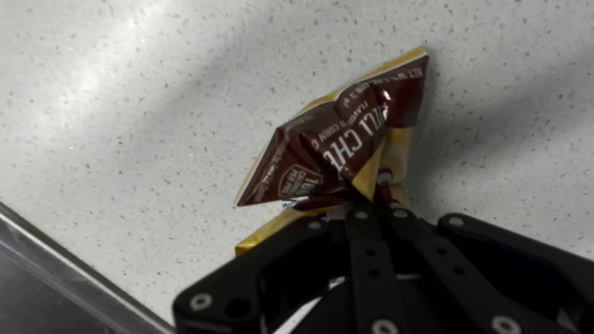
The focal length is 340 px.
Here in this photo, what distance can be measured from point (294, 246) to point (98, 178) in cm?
17.9

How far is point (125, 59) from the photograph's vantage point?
0.623 feet

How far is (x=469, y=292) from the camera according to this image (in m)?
0.08

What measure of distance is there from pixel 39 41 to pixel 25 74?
0.02 meters

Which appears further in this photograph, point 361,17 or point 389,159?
point 361,17

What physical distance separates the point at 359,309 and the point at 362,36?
14.4 centimetres

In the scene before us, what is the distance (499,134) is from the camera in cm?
19.7

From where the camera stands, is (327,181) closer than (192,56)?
Yes

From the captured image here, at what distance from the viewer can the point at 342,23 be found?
17.5 centimetres

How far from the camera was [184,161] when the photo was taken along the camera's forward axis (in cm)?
21.6

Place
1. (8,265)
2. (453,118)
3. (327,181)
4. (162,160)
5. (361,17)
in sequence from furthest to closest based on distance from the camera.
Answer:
(8,265) > (162,160) > (453,118) > (361,17) > (327,181)

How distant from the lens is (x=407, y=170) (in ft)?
0.69

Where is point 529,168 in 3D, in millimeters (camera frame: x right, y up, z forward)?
(139, -3, 205)

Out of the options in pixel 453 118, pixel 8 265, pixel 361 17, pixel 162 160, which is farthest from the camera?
pixel 8 265

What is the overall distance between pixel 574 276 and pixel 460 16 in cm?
13.2

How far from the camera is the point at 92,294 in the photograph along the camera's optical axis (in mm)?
271

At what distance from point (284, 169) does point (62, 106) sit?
0.16 m

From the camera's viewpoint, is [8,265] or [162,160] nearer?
[162,160]

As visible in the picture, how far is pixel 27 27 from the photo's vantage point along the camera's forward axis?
0.18 meters

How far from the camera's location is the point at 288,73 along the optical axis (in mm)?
188

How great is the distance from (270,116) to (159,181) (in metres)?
0.09

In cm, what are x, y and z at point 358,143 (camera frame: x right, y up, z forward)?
(2.3, 0.8, 13.7)

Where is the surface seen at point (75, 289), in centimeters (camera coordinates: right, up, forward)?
(-17.9, -10.1, 26.9)
